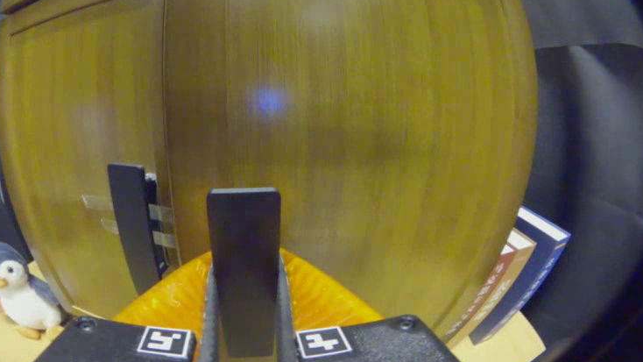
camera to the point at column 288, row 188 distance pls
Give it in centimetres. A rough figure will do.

17cm.

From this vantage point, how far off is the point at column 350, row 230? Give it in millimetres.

190mm.

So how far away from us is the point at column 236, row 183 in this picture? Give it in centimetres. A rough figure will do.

15cm.

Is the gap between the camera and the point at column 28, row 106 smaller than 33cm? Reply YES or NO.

YES.

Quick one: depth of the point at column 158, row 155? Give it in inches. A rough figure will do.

7in.

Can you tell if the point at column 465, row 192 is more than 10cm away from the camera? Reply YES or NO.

YES.

